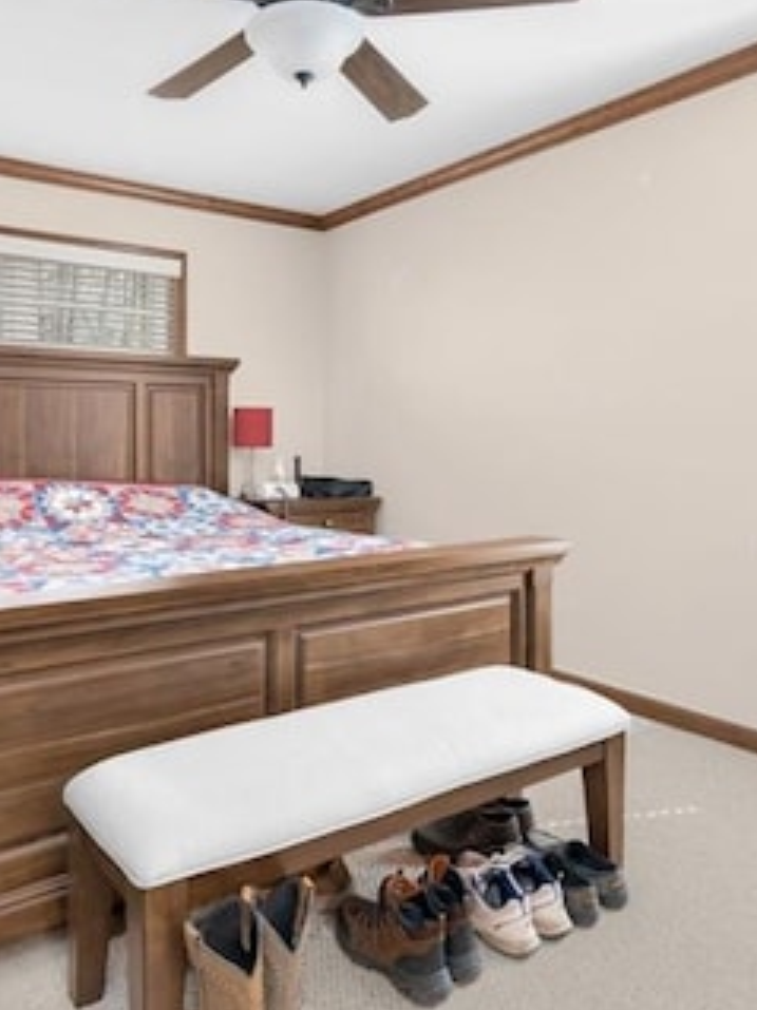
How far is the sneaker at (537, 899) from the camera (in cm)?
192.5
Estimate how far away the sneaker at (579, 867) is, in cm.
203.1
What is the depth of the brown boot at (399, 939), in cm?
175.4
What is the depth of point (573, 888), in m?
1.966
